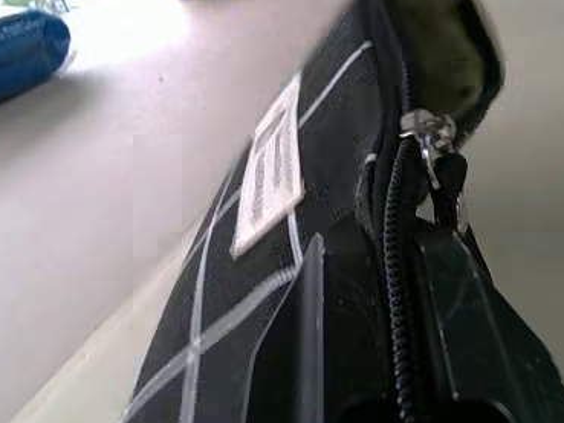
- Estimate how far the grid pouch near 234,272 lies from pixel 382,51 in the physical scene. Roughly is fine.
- 6 centimeters
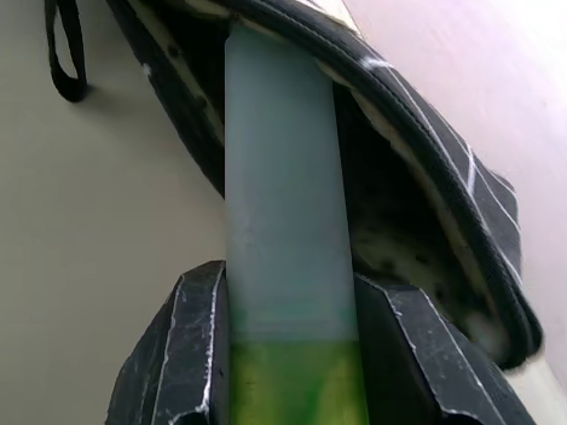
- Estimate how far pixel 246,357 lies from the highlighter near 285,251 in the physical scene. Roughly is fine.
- 2 centimeters
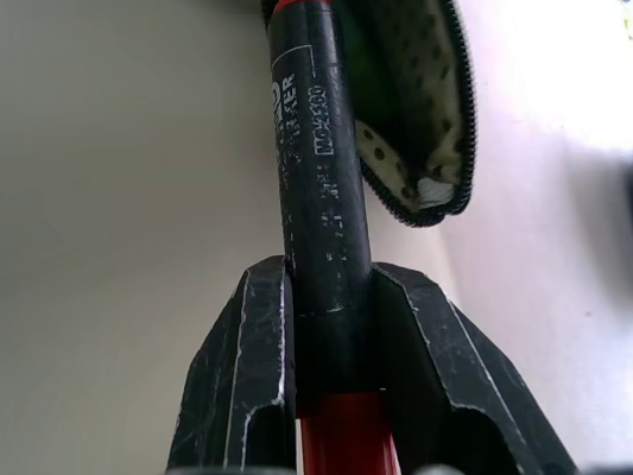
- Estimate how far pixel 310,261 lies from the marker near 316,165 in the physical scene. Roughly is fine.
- 2 centimeters
